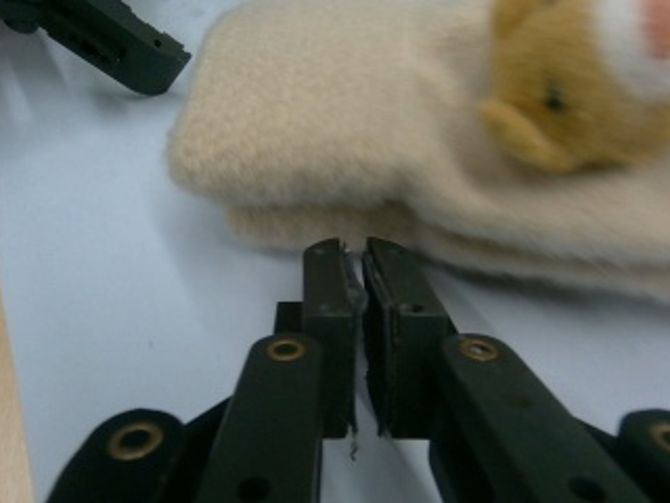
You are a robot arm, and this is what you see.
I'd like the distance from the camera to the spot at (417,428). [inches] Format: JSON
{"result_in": 3}

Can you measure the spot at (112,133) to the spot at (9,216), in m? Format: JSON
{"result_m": 0.04}

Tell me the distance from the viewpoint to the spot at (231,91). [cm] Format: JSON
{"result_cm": 10}

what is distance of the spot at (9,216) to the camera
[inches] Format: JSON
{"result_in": 5}

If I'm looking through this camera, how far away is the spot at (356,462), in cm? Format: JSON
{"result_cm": 10}

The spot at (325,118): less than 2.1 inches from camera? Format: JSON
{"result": false}

